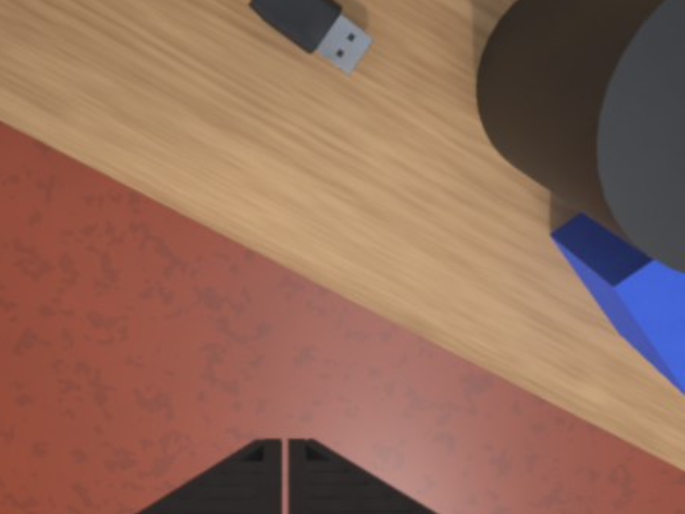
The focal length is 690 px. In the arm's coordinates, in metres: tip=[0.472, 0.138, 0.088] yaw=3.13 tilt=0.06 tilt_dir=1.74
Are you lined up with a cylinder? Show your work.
Cylinder: pixel (597, 96)
Spot straight below the gripper: (280, 257)
Gap right in the picture ≈ 0.059 m
Gap up in the picture ≈ 0.060 m
Picture right, in the arm's axes = (cos(yaw), sin(yaw)) = (cos(3.13), sin(3.13)) = (-1.000, 0.012)
Picture up, in the arm's axes = (-sin(yaw), cos(yaw)) = (-0.012, -1.000)
Move = gap right × picture right + gap up × picture up = 0.059 × (-1.000, 0.012) + 0.060 × (-0.012, -1.000) = (-0.060, -0.059) m
Target = tip + move = (0.472, 0.138) + (-0.060, -0.059) = (0.412, 0.079) m
Length of the move = √((-0.060)² + (-0.059)²) = 0.084 m
Lined up (within 0.02 m)? 0.084 ≥ 0.02, so no
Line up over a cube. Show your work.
Cube: pixel (630, 292)
Spot straight below the gripper: (280, 257)
Gap right in the picture ≈ 0.090 m
Gap up in the picture ≈ 0.005 m (measured in the arm's xy plane; from this camera angle, the point appears below the landing spot)
Picture right, in the arm's axes = (cos(yaw), sin(yaw)) = (cos(3.13), sin(3.13)) = (-1.000, 0.012)
Picture up, in the arm's axes = (-sin(yaw), cos(yaw)) = (-0.012, -1.000)
Move = gap right × picture right + gap up × picture up = 0.090 × (-1.000, 0.012) + 0.005 × (-0.012, -1.000) = (-0.090, -0.004) m
Target = tip + move = (0.472, 0.138) + (-0.090, -0.004) = (0.382, 0.134) m
Length of the move = √((-0.090)² + (-0.004)²) = 0.090 m
Lined up to begin with (within 0.02 m)? 0.090 ≥ 0.02, so no
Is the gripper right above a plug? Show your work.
Plug: pixel (309, 17)
Spot straight below the gripper: (280, 257)
Gap right in the picture ≈ 0.009 m
Gap up in the picture ≈ 0.073 m
Picture right, in the arm's axes = (cos(yaw), sin(yaw)) = (cos(3.13), sin(3.13)) = (-1.000, 0.012)
Picture up, in the arm's axes = (-sin(yaw), cos(yaw)) = (-0.012, -1.000)
Move = gap right × picture right + gap up × picture up = 0.009 × (-1.000, 0.012) + 0.073 × (-0.012, -1.000) = (-0.010, -0.073) m
Target = tip + move = (0.472, 0.138) + (-0.010, -0.073) = (0.462, 0.065) m
Length of the move = √((-0.010)² + (-0.073)²) = 0.074 m
Lined up (within 0.02 m)? 0.074 ≥ 0.02, so no
